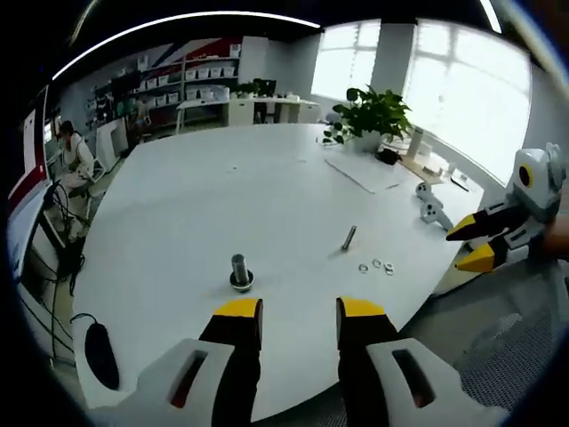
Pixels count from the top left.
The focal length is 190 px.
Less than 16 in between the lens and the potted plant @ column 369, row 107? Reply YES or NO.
NO

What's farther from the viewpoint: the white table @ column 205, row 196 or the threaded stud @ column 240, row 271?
The white table is the more distant one.

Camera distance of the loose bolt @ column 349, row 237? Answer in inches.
Depth: 13.1 in.

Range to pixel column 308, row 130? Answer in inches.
Depth: 42.4 in.

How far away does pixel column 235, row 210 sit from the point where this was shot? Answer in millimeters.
Approximately 407 mm.

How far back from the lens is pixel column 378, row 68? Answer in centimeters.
202.2 cm from the camera.

